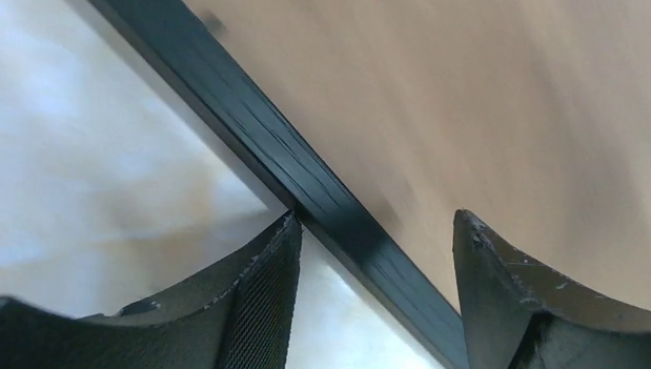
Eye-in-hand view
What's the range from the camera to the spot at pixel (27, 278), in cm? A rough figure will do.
12 centimeters.

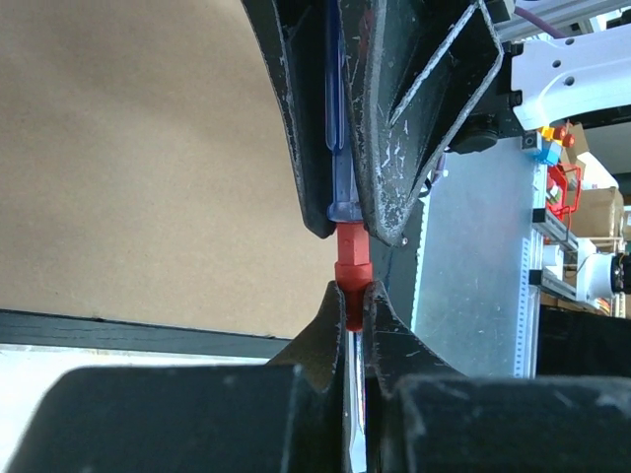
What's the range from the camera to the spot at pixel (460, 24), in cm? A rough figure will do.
13 centimeters.

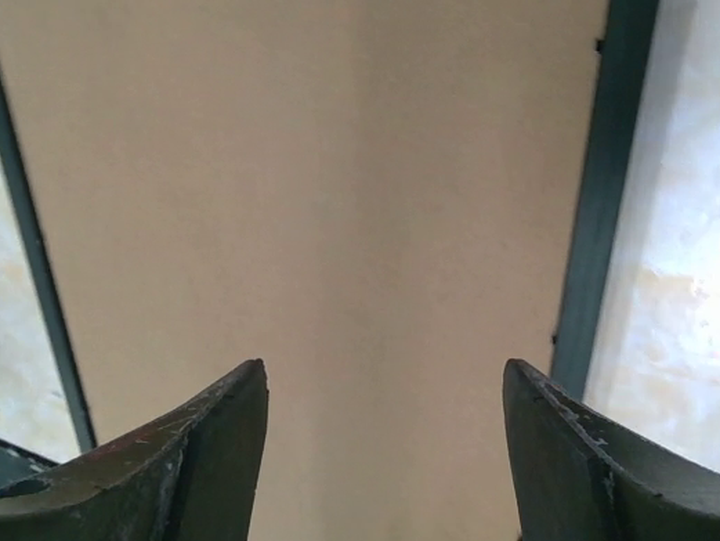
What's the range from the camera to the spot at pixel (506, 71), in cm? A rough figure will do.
22 centimeters.

